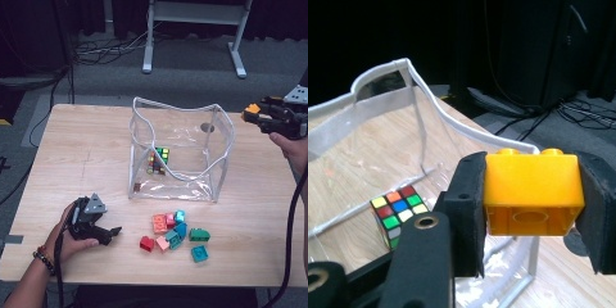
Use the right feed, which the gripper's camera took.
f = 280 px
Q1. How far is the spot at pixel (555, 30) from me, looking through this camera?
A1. 135.8 cm

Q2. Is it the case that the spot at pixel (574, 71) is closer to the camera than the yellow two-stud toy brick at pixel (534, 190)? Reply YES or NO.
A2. NO

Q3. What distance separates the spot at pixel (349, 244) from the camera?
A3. 38.7 cm

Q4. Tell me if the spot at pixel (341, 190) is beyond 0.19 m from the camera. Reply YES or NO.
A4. YES

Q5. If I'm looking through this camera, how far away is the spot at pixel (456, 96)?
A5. 176.9 cm

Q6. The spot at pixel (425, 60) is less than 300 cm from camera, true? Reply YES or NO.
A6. YES

